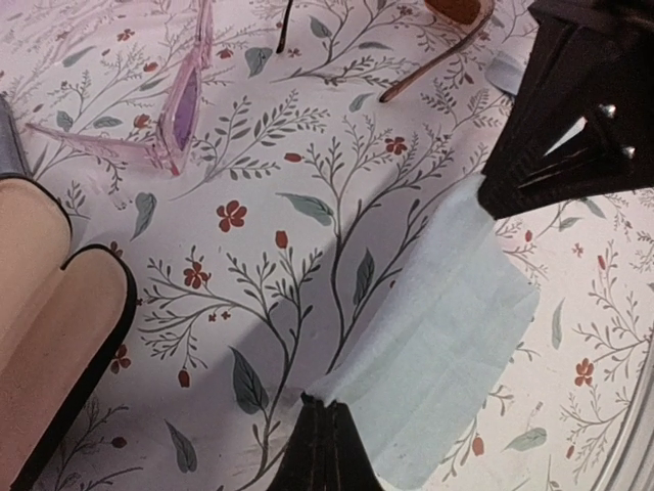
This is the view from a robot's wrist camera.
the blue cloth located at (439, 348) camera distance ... 0.156 m
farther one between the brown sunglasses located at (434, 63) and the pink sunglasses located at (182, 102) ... the brown sunglasses
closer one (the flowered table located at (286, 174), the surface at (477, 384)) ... the surface at (477, 384)
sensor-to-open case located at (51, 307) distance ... 0.136 m
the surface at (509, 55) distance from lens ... 0.258 m
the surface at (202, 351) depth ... 0.150 m
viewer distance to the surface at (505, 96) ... 0.233 m
